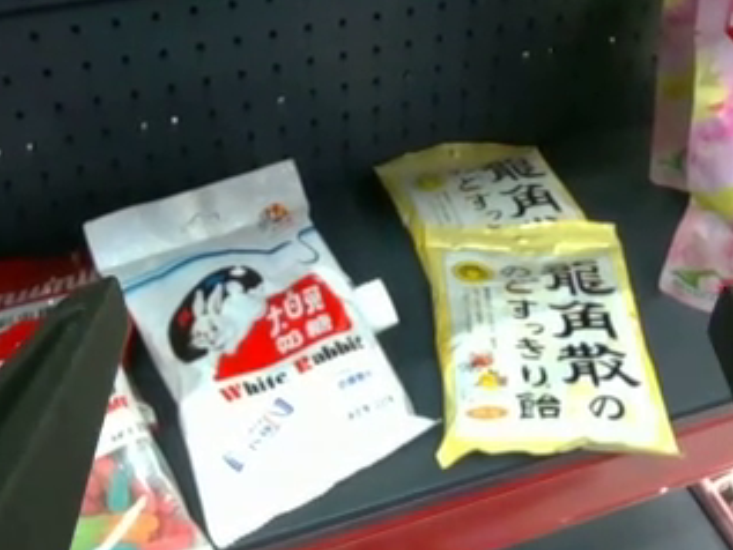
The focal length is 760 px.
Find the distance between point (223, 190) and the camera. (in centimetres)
around 48.7 centimetres
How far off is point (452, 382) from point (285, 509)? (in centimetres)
around 11.8 centimetres
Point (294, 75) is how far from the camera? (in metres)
around 0.536 metres
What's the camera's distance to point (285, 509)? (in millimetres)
around 388 millimetres
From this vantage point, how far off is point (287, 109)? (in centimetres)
around 55.1 centimetres
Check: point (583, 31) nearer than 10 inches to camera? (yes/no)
no
